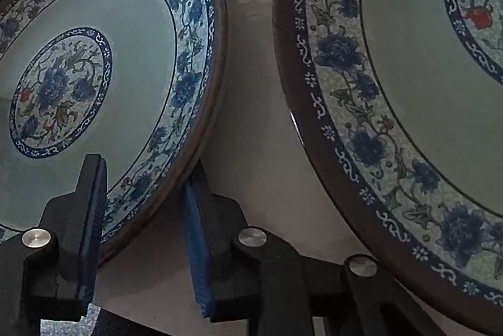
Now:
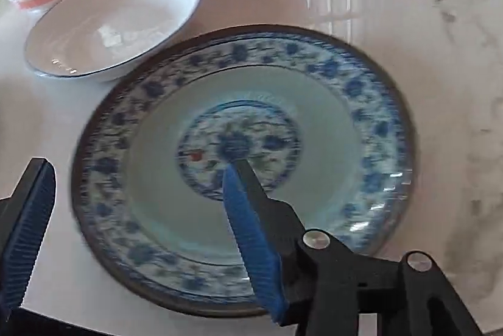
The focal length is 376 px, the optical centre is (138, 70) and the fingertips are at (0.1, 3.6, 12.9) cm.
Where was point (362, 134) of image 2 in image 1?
out of view
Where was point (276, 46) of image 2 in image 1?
out of view
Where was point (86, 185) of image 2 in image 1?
[320, 96]
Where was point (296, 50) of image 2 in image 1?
out of view
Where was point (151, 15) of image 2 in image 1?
out of view
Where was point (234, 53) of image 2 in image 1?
out of view
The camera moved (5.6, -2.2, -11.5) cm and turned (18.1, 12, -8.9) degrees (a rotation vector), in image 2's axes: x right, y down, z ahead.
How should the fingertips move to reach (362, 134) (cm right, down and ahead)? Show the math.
Match in image 1: out of view, so can't triangulate
Depth ~ 18.0 cm
Right of the camera ~ 12.5 cm
Down from the camera ~ 3.6 cm
From the fingertips = (right, down, depth) - fingertips = (12.5, 3.6, 18.0) - (0.1, 3.6, 12.9) = (12.4, 0.0, 5.1) cm
If I closed now, would that point be between the fingertips? no
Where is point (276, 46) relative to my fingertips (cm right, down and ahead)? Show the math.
Match in image 1: out of view, so can't triangulate
Depth ~ 25.0 cm
Right of the camera ~ 9.7 cm
Down from the camera ~ -1.6 cm
From the fingertips = (right, down, depth) - fingertips = (9.7, -1.6, 25.0) - (0.1, 3.6, 12.9) = (9.6, -5.2, 12.1) cm
If I closed now, would that point be between the fingertips? no
